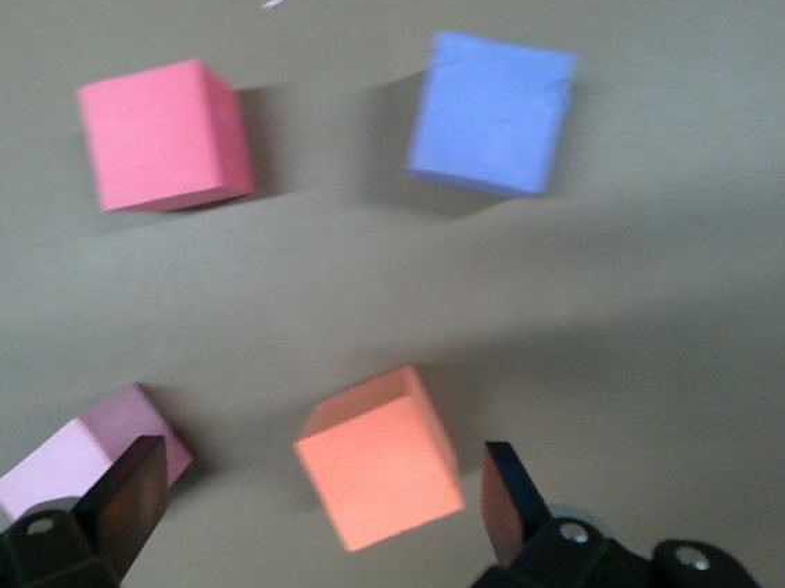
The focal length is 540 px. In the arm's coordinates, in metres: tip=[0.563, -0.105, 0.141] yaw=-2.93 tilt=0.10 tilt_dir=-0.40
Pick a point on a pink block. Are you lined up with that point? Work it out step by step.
Pink block: pixel (83, 459)
Where the gripper would land: (362, 364)
Offset right in the image ≈ -0.135 m
Offset up in the image ≈ -0.034 m
Image right, in the arm's axes = (cos(yaw), sin(yaw)) = (cos(-2.93), sin(-2.93)) = (-0.978, -0.210)
Image up, in the arm's axes = (-sin(yaw), cos(yaw)) = (0.210, -0.978)
Move = offset right × image right + offset up × image up = -0.135 × (-0.978, -0.210) + (-0.034) × (0.210, -0.978) = (0.125, 0.062) m
Goal = tip + move = (0.563, -0.105) + (0.125, 0.062) = (0.688, -0.043) m
Length of the move = √(0.125² + 0.062²) = 0.140 m
Lined up (within 0.02 m)? 0.140 ≥ 0.02, so no
